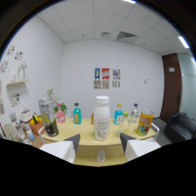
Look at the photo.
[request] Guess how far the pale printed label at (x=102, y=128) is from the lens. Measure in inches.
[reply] 8.8 inches
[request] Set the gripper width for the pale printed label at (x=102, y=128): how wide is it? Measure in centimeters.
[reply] 4.2 centimeters
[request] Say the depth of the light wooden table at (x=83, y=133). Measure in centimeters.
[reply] 27.4 centimeters
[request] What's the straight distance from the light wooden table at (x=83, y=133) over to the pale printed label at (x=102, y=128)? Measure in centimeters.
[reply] 9.9 centimeters
